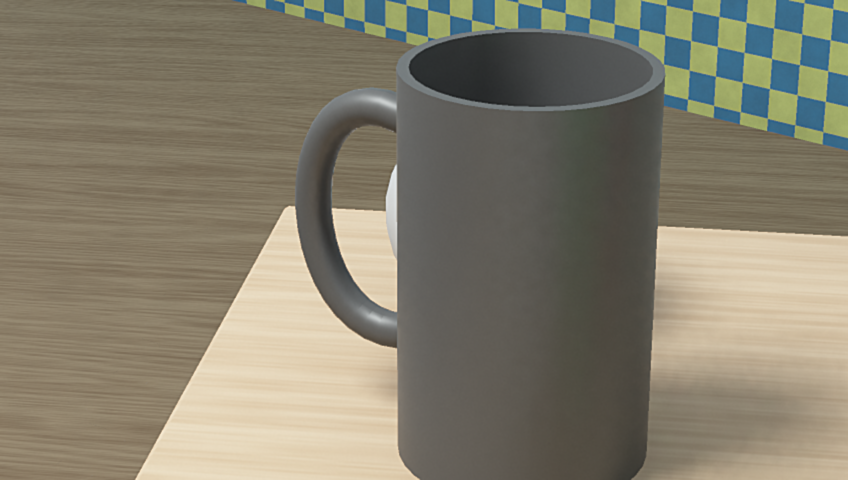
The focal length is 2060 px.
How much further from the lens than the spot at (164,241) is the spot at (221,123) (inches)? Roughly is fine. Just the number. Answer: 19
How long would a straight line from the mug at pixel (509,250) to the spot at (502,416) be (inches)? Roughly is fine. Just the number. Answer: 2
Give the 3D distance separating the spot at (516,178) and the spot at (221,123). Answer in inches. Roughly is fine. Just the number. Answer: 118
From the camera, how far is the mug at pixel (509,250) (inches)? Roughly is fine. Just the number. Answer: 19
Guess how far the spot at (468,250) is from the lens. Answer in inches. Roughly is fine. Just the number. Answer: 19
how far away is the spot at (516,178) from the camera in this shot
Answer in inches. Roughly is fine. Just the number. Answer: 19
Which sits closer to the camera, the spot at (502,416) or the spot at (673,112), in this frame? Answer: spot at (502,416)
